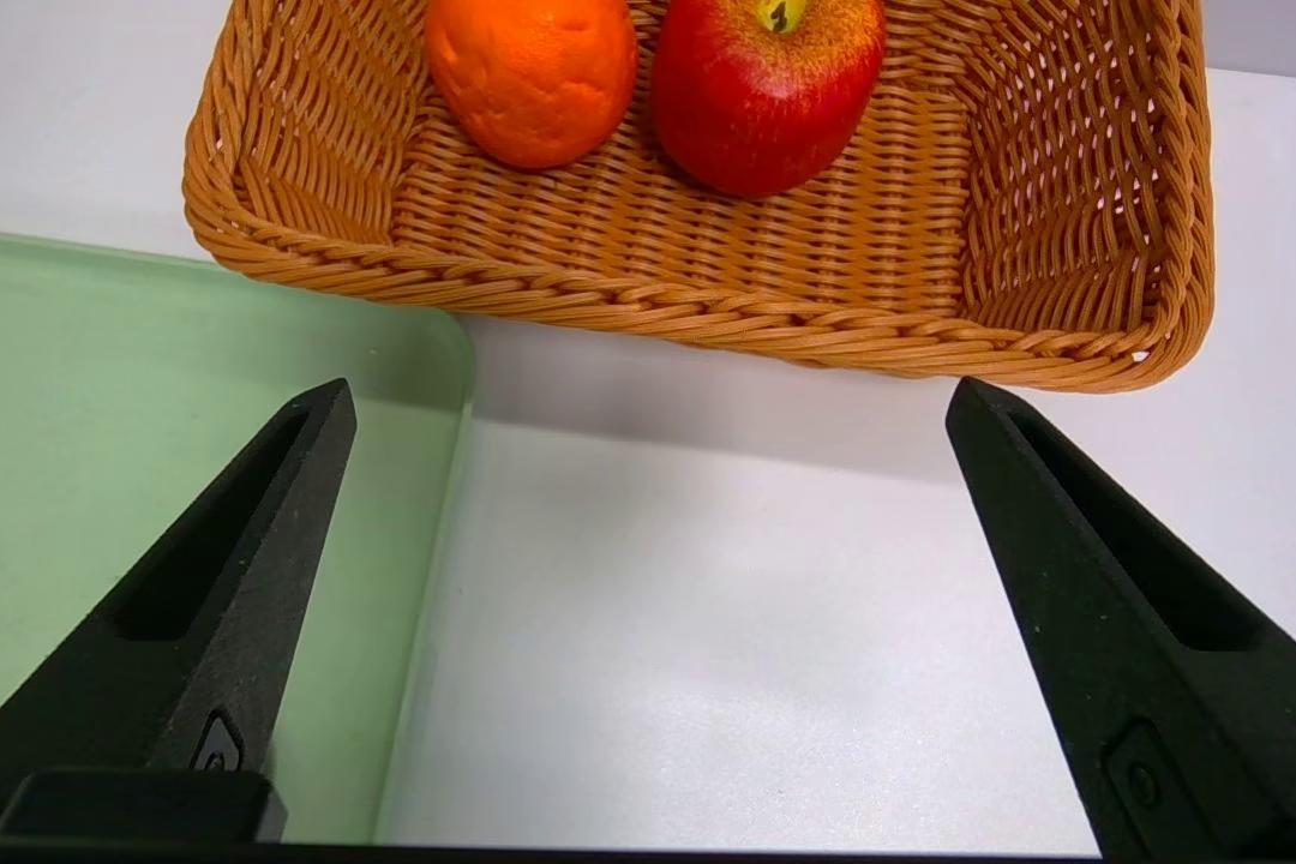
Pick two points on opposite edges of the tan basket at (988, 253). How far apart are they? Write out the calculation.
Real size ≈ 29.1 cm
Edges: (185, 195), (1210, 195)
Size in the image = 1210 − 185 = 1025 px
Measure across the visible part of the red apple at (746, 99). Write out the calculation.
Real size ≈ 7.2 cm
Edges: (652, 99), (868, 99)
Size in the image = 868 − 652 = 216 px
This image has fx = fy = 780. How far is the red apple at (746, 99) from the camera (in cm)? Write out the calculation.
Depth = focal length × real size / size in the image = 780 × 7.2 / 216 = 26.0 cm
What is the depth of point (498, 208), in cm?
30.3
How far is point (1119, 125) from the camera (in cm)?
24.3
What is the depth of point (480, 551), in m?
0.29
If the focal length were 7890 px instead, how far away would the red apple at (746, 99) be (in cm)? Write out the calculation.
Depth = focal length × real size / size in the image = 7890 × 7.2 / 216 = 263.0 cm
